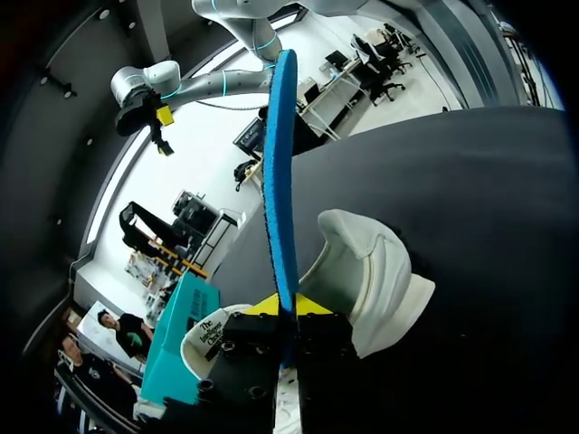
What's the depth of the surface at <199, 238> in this frame?
Answer:
roughly 2.46 metres
How far does the surface at <164, 176> lie from the point of view of this shot?
Answer:
roughly 2.48 metres
Find the distance between the surface at <257, 169> and the camera.
Answer:
roughly 2.45 metres
